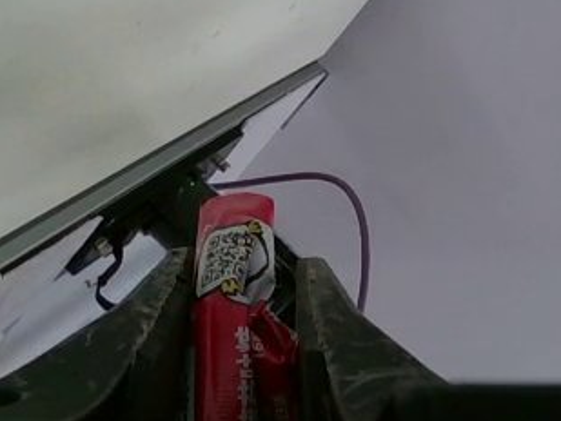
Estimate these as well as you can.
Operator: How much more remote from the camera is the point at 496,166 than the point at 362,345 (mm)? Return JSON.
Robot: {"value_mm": 653}
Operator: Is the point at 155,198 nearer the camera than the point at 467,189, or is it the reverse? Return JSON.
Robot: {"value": "point at 155,198"}
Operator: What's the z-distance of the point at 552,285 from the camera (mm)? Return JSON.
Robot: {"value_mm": 774}
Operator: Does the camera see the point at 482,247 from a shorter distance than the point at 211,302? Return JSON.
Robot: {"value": false}
